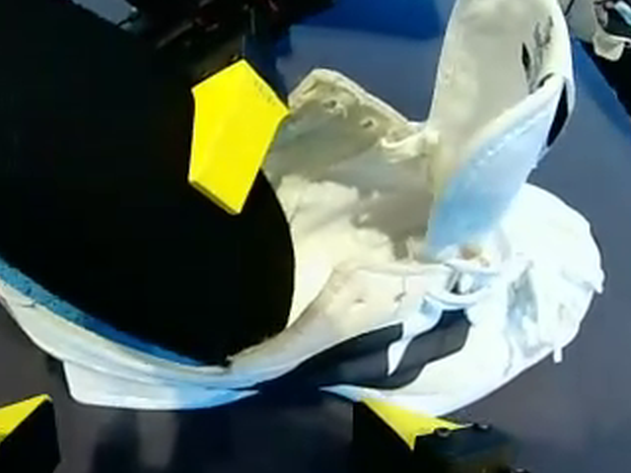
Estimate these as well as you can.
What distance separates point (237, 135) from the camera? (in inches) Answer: About 4 inches
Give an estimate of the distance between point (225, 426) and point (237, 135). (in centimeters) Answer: About 13 centimeters
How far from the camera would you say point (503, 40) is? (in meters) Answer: About 0.10 meters
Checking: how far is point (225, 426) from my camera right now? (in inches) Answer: About 7 inches
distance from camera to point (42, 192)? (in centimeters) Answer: About 6 centimeters
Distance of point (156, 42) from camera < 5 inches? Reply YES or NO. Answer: NO
